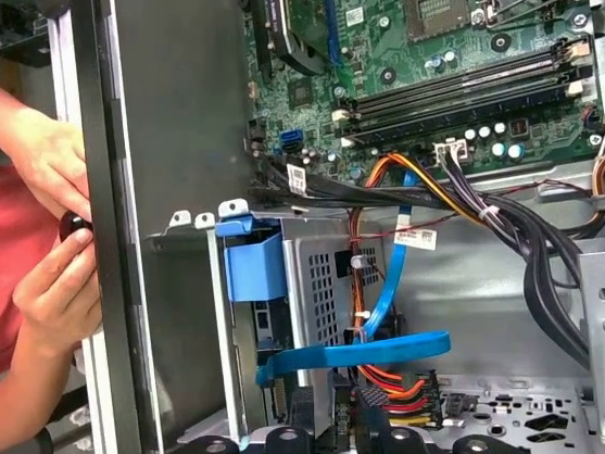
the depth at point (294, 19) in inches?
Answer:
11.0 inches
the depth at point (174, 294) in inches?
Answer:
10.1 inches
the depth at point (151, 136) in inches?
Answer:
9.7 inches
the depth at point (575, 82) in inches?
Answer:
9.4 inches
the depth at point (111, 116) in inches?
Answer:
9.0 inches
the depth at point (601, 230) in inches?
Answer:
9.0 inches
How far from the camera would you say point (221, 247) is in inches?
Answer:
8.5 inches
